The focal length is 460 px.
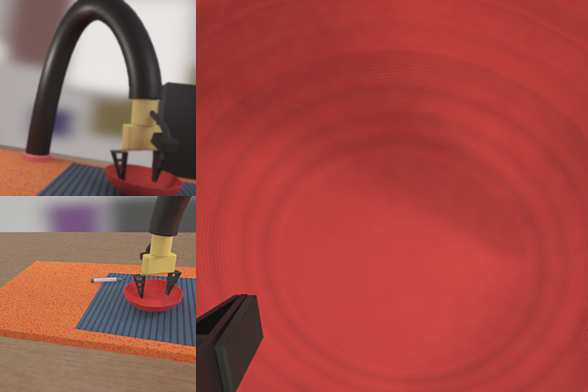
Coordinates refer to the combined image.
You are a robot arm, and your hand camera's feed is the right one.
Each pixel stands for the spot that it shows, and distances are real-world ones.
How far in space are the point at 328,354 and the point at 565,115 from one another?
0.10m

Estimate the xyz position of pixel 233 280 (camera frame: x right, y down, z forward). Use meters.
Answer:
(-0.047, 0.025, 0.142)

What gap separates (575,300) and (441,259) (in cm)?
4.1

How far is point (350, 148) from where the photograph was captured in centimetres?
12.2

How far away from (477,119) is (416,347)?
0.08 meters

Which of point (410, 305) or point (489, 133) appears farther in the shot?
point (410, 305)

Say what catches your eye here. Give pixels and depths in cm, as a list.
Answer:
- bowl (423, 184): 12.4 cm

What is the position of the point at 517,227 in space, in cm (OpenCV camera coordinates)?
(3.5, 0.9, 12.5)

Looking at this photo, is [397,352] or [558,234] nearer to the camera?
[558,234]

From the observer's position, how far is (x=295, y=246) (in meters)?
0.14

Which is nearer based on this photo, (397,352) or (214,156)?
(214,156)

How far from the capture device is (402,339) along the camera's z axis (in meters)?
0.14

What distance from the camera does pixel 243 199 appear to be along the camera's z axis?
5.17 inches

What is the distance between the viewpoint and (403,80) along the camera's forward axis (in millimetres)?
109

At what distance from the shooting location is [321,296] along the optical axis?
14.2 centimetres

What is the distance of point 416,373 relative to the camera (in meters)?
0.15

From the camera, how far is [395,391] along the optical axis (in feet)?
0.50
